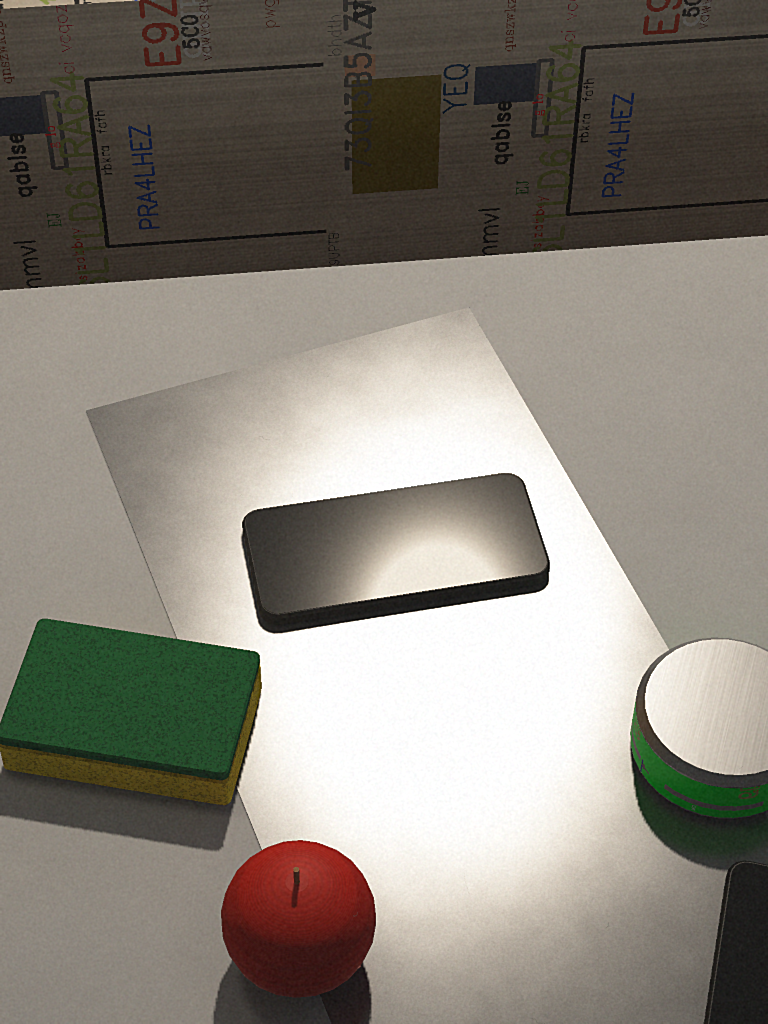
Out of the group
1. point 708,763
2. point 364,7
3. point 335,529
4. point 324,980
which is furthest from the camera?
point 364,7

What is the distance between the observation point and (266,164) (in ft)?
4.255

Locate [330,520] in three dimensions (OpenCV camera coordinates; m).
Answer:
(-0.028, 0.004, 1.089)

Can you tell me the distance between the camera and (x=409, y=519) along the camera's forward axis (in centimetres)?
109.0

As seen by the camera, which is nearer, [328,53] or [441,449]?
[441,449]

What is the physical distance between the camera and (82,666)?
3.293ft

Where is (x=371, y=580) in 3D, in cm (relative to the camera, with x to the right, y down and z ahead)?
(-0.6, 3.5, 106.4)

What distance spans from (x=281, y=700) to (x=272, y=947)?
16.9 centimetres

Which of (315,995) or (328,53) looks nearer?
(315,995)

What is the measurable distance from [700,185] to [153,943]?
25.60 inches

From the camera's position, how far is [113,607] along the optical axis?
106.3 centimetres

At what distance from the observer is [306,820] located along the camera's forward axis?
982 millimetres

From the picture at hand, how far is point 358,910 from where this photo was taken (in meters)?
0.895

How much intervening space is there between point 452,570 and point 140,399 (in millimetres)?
210

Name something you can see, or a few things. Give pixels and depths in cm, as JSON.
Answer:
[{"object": "sponge", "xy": [131, 711], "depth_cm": 98.7}]

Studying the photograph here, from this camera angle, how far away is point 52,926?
0.947m

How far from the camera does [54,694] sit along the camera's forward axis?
0.993 metres

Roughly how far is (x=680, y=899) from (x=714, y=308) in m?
0.387
